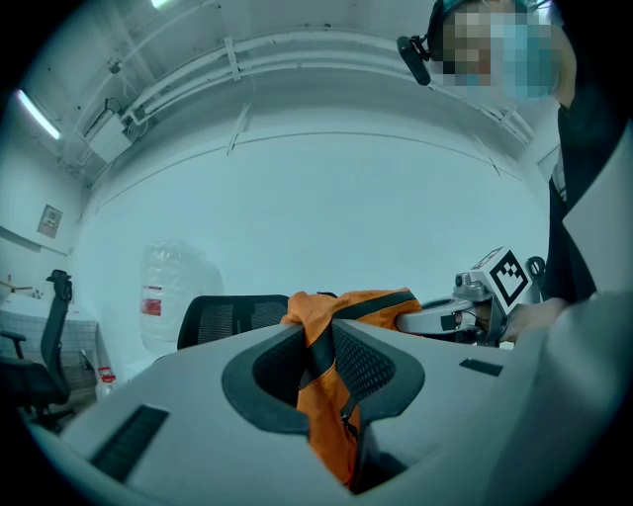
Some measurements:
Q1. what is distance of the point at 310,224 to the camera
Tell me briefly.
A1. The point at 310,224 lies at roughly 70.1 centimetres from the camera.

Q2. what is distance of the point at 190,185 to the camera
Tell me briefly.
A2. The point at 190,185 lies at roughly 81.3 centimetres from the camera.

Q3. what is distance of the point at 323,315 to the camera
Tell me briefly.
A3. The point at 323,315 lies at roughly 10.8 centimetres from the camera.

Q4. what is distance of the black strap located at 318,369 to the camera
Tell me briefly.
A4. The black strap located at 318,369 lies at roughly 9.7 centimetres from the camera.

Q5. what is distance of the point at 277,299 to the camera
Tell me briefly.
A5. The point at 277,299 lies at roughly 48.7 centimetres from the camera.

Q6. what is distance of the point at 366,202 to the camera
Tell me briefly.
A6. The point at 366,202 lies at roughly 72.8 centimetres from the camera.

